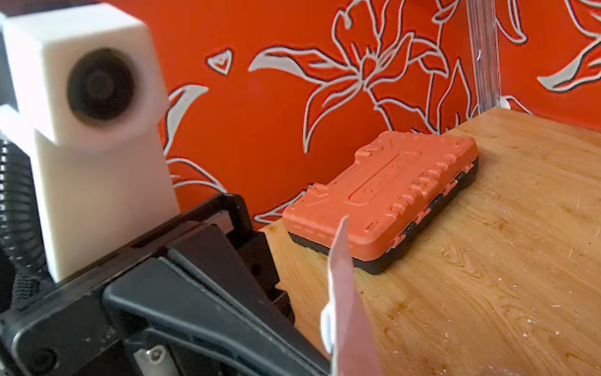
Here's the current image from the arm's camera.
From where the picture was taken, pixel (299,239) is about 24.7 inches away.
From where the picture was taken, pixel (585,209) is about 19.1 inches away.
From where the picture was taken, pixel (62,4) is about 5.6 inches away.
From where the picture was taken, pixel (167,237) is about 6.5 inches away.
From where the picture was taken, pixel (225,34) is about 27.0 inches away.
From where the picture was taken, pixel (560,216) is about 19.4 inches away.
